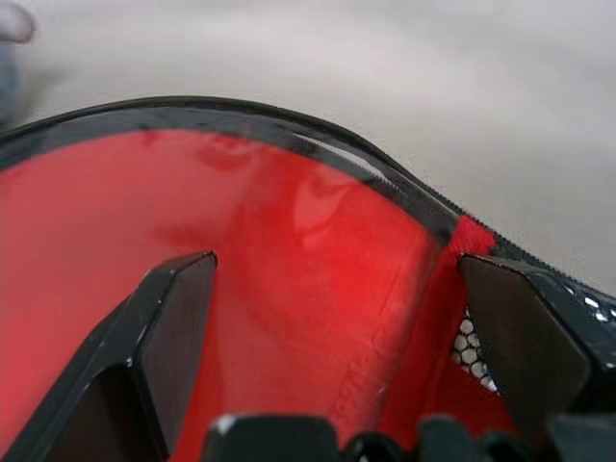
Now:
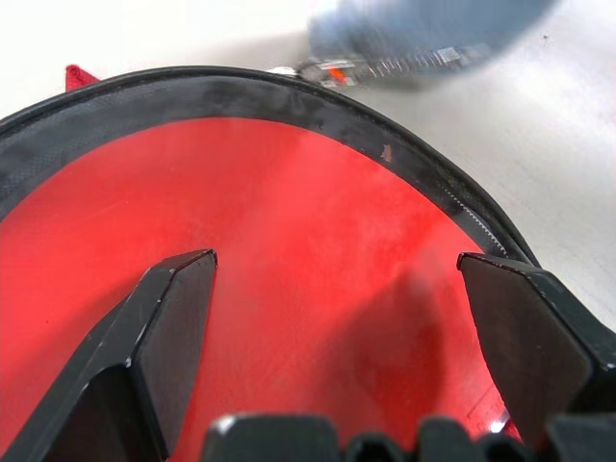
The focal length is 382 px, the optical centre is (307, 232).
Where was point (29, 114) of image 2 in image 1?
out of view
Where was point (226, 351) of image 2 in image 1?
hidden
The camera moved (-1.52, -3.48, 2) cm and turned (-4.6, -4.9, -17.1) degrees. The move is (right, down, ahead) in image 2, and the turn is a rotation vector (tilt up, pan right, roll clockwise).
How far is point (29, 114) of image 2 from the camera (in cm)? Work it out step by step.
Match in image 1: out of view, so can't triangulate
Depth by eye ≈ 10.6 cm
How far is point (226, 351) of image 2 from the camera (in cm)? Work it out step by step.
Match in image 1: hidden, so can't triangulate
Depth by eye ≈ 9.7 cm
